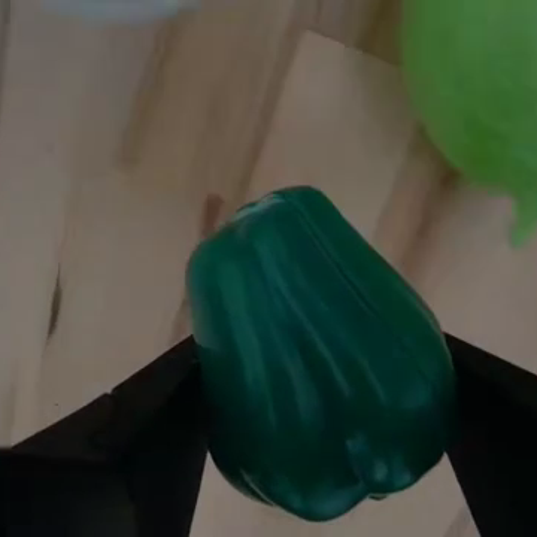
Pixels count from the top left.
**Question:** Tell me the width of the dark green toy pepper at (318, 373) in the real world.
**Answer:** Something like 3.8 cm.

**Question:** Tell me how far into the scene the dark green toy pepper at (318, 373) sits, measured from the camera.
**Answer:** Looks like 7.0 cm.

